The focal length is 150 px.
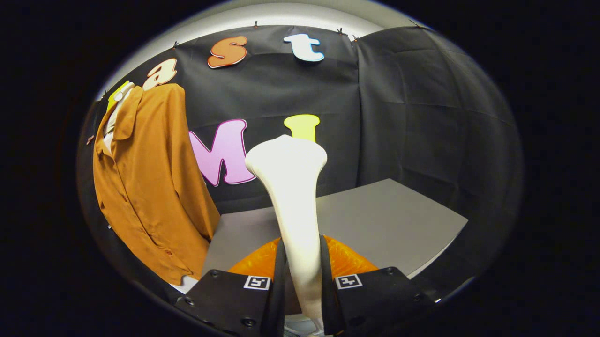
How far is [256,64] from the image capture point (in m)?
0.526

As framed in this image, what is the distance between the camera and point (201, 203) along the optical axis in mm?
267

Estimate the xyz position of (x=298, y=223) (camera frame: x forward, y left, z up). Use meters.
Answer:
(0.127, 0.004, -0.049)

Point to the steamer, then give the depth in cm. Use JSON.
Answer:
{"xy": [293, 197], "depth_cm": 13.5}

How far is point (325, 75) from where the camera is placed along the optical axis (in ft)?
2.145

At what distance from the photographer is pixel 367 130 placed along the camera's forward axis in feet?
2.667

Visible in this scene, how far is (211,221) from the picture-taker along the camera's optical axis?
294 millimetres

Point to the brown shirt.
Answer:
(150, 187)

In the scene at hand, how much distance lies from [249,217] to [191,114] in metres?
0.589

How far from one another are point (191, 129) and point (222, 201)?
424mm

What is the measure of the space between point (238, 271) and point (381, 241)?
24.2 cm

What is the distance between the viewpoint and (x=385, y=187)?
0.397 m

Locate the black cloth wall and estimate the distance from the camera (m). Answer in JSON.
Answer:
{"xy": [412, 117], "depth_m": 0.569}

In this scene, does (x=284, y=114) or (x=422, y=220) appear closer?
(x=422, y=220)

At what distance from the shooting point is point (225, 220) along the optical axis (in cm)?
32.1

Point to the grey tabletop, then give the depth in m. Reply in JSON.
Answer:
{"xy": [389, 219], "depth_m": 0.273}

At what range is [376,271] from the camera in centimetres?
6.7

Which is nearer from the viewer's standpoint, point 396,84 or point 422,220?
point 422,220

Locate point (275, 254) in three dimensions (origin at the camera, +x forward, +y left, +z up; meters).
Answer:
(0.107, 0.022, -0.074)

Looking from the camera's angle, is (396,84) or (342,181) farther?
(342,181)

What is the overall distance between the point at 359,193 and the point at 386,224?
0.460 ft
